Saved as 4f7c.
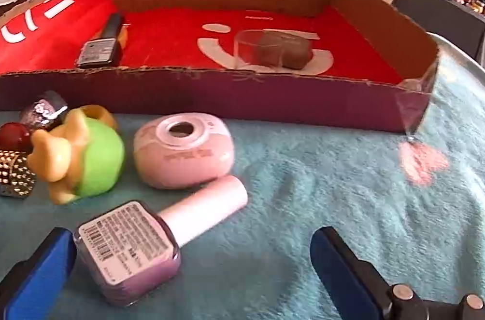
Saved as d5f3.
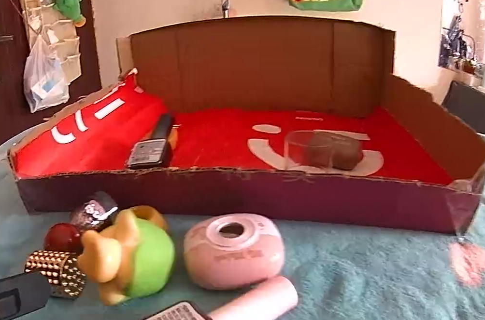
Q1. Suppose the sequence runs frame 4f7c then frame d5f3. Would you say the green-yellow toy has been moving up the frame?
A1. no

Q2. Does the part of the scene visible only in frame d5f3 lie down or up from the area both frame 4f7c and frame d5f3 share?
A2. up

